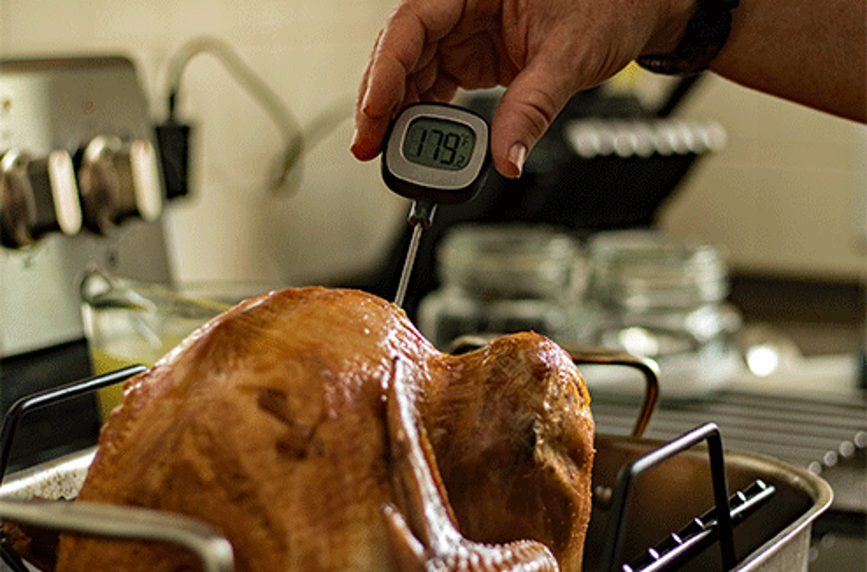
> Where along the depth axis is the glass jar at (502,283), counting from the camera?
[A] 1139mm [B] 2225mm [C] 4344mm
A
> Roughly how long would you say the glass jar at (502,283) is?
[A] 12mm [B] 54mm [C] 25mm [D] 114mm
D
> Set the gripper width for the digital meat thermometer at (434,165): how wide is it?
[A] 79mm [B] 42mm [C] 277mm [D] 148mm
B
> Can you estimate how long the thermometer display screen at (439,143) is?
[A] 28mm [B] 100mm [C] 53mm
A
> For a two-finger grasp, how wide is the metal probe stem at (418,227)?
4mm
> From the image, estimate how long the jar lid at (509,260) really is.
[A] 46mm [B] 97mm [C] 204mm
B
